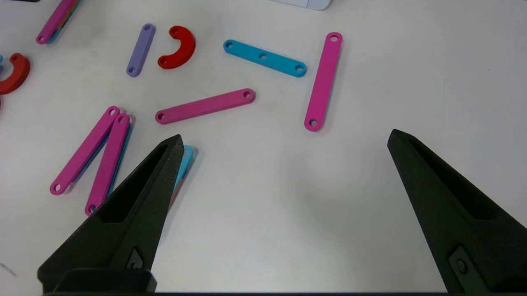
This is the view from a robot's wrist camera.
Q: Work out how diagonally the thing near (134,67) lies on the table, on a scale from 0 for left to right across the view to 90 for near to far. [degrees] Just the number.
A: 78
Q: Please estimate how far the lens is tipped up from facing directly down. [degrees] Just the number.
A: 22
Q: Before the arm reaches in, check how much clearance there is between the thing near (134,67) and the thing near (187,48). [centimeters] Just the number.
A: 2.3
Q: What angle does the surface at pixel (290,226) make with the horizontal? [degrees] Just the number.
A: 0
